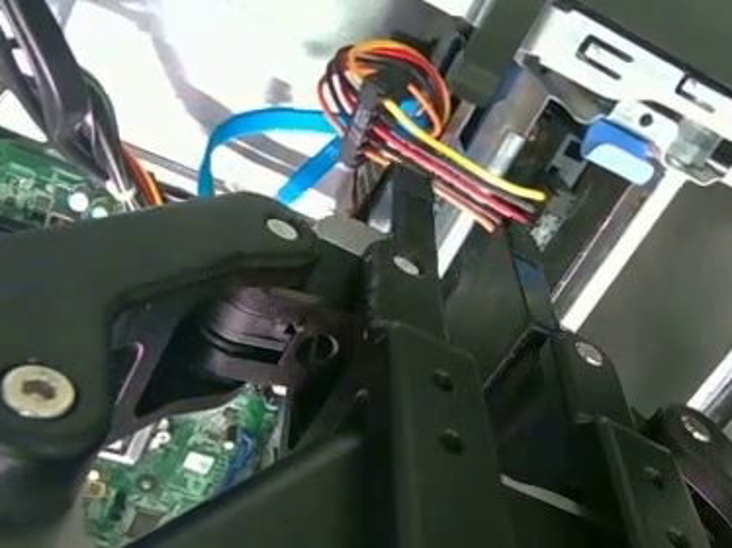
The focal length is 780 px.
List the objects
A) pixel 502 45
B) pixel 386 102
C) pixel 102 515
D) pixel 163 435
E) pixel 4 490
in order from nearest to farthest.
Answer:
pixel 4 490 → pixel 502 45 → pixel 386 102 → pixel 163 435 → pixel 102 515

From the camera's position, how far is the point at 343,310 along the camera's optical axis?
0.115m

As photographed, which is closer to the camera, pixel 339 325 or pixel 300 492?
pixel 300 492

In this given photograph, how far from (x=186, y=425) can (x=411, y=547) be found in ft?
1.124

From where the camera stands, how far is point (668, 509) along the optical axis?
0.089 m

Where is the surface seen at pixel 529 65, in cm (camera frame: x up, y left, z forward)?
(5.5, -4.3, 20.3)

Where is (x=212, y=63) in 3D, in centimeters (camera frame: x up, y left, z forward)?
(8.6, 6.3, 32.2)

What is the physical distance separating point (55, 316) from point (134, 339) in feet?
0.041

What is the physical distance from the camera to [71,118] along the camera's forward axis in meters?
0.216

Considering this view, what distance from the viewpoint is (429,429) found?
0.275 ft

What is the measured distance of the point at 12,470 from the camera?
0.215 feet

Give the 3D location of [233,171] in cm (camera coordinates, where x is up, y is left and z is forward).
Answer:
(4.5, 5.8, 34.5)

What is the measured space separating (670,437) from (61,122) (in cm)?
17.7

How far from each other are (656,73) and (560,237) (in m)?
0.051

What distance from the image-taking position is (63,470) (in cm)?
6.8

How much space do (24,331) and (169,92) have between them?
0.268 m

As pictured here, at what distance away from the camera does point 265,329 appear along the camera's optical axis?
0.364 feet

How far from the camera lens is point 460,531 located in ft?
0.237

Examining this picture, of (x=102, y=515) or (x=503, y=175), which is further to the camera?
(x=102, y=515)

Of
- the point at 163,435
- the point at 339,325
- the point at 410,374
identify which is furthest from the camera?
the point at 163,435

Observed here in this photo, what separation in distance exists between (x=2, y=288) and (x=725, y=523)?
98mm

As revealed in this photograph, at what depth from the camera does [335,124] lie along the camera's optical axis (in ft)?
0.645
